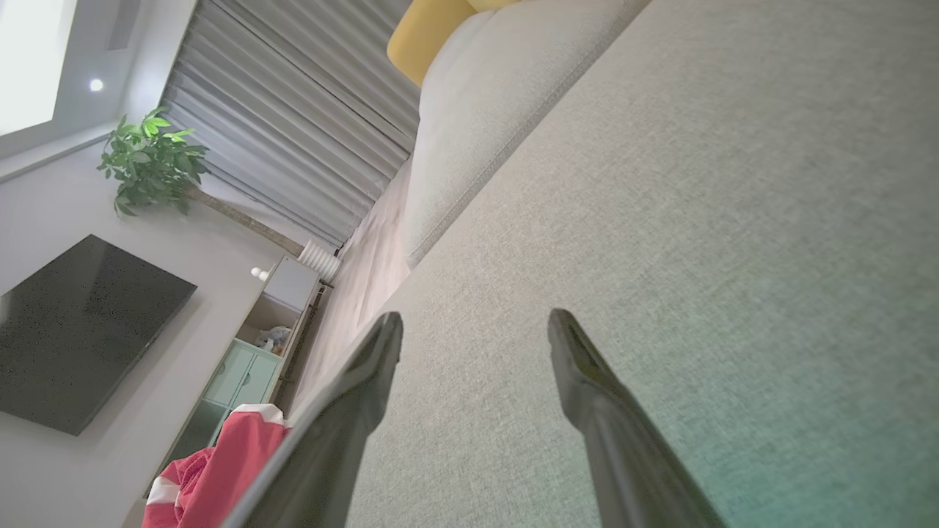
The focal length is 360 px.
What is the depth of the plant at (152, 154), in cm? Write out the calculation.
Real size ≈ 72.2 cm
Edges: (151, 112), (154, 205)
Size in the image = √((154 - 151)² + (205 - 112)²) = 93 px
Distance from the camera = focal length × real size / size in the image = 360 × 72.2 / 93 = 279.5 cm
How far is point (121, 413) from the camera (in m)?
1.904
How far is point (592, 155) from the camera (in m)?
0.243
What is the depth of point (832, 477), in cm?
9.3
